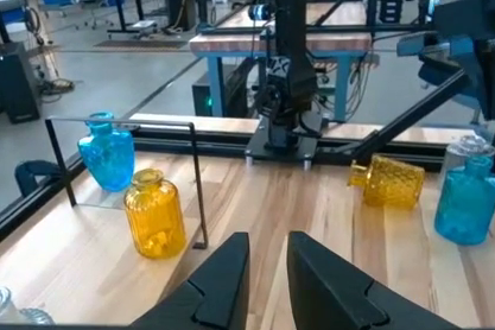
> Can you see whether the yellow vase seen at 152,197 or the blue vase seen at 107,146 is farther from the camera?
It's the blue vase.
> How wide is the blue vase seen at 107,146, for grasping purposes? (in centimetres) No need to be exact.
About 8 centimetres, judging by the image.
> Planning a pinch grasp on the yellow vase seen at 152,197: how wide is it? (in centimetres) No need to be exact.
That'd be about 6 centimetres.
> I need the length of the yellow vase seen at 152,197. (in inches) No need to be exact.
Estimated 4 inches.
